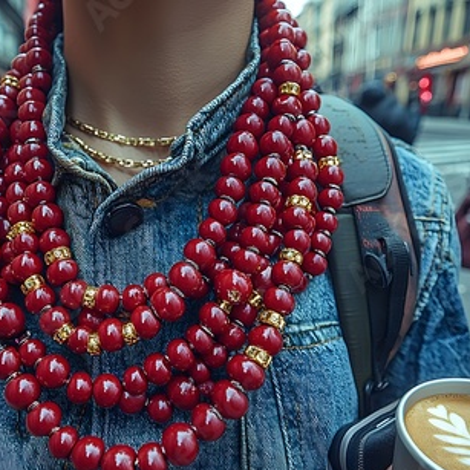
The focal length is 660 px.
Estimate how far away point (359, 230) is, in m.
0.58
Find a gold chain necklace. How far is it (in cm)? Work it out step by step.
Position in the image: (121, 137)
Edges: (69, 124), (172, 143)
Size in the image = sqrt((172 - 69)^2 + (143 - 124)^2) = 105 px
Physical size ≈ 9.3 cm
Distance = focal length * physical size / size in the image = 660 * 9.3 / 105 = 58.5 cm
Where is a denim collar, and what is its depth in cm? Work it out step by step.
Position in the image: (182, 149)
Edges: (51, 152), (236, 117)
Size in the image = sqrt((236 - 51)^2 + (152 - 117)^2) = 188 px
Physical size ≈ 16.0 cm
Distance = focal length * physical size / size in the image = 660 * 16.0 / 188 = 56.2 cm
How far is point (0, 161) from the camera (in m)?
0.62
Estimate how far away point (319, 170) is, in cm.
58.8
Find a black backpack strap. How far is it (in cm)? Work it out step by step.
Position in the image: (371, 248)
Edges: (355, 107), (380, 401)
Size in the image = sqrt((380 - 355)^2 + (401 - 107)^2) = 295 px
Physical size ≈ 25.6 cm
Distance = focal length * physical size / size in the image = 660 * 25.6 / 295 = 57.3 cm
